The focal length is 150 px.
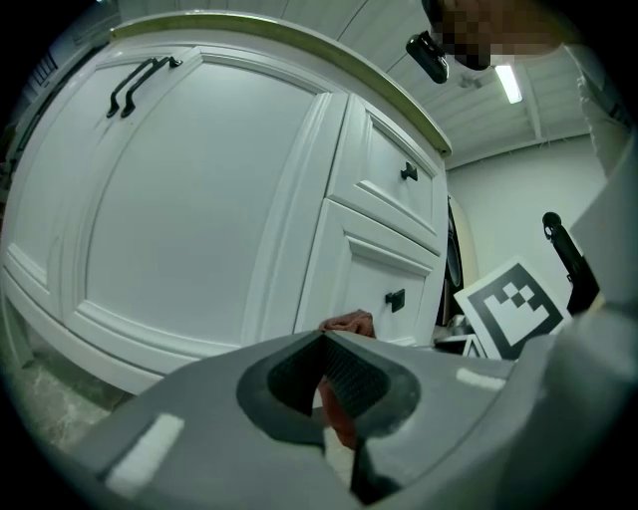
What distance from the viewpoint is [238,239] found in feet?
0.422

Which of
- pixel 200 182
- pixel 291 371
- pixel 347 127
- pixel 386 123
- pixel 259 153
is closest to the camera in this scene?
pixel 291 371

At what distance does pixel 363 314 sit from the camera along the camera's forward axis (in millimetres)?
165

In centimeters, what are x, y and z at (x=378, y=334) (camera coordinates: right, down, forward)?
(8.9, 11.9, 20.5)

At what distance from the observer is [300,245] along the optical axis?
0.491 feet

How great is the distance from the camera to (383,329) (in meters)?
0.210

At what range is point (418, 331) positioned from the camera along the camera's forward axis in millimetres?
256

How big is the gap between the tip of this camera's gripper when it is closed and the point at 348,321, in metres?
0.056

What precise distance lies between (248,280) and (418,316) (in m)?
0.301

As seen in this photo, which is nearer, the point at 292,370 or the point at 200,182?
the point at 292,370

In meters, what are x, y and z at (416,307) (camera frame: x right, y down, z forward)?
(0.184, 0.098, 0.249)

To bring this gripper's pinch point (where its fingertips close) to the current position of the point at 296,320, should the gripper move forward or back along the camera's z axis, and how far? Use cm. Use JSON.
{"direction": "forward", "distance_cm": 3.8}

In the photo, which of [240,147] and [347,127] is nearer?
[240,147]

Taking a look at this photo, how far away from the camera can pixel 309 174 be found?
6.09 inches

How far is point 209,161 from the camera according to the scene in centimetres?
11.5

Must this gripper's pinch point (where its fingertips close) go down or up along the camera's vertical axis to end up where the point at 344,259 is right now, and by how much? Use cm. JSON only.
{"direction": "up", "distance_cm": 4.9}

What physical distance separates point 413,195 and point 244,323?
1.069 ft

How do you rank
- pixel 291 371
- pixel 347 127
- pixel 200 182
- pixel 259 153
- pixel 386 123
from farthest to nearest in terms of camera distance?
pixel 386 123 → pixel 347 127 → pixel 259 153 → pixel 200 182 → pixel 291 371

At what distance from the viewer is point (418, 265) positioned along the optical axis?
23.8 cm

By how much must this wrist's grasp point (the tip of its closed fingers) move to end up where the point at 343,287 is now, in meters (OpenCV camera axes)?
(0.020, -0.016, 0.062)

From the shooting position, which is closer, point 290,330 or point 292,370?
point 292,370

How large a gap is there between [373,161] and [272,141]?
148 millimetres

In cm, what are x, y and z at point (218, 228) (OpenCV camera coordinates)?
(-9.2, -2.5, 12.1)

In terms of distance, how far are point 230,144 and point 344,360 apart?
0.705ft

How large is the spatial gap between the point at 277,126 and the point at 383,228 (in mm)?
189

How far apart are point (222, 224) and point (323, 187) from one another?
0.368 feet

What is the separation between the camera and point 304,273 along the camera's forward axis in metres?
0.151
